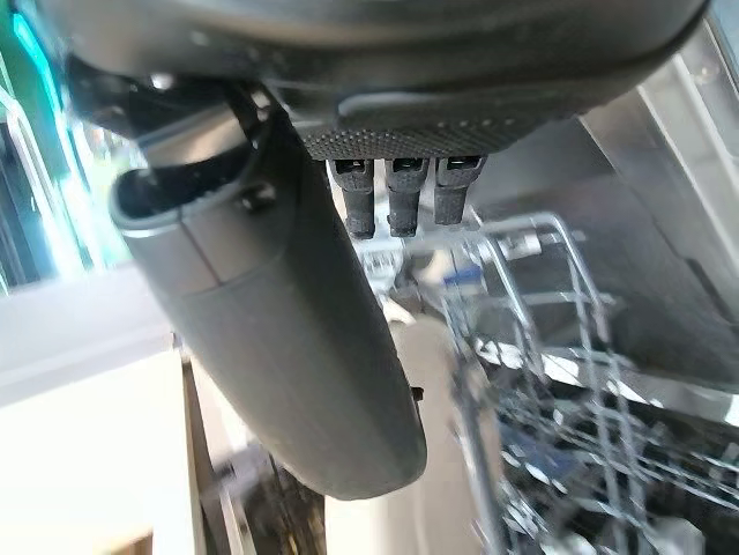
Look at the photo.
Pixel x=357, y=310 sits 0.07 m from the camera.
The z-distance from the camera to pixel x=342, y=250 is 0.07 m.
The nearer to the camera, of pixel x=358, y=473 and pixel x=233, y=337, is pixel x=233, y=337.
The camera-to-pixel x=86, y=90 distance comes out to 0.04 m.
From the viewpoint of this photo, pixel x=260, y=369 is 0.06 m away.
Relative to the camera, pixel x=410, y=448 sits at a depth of 0.10 m.
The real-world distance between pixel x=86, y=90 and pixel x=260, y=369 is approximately 0.05 m.
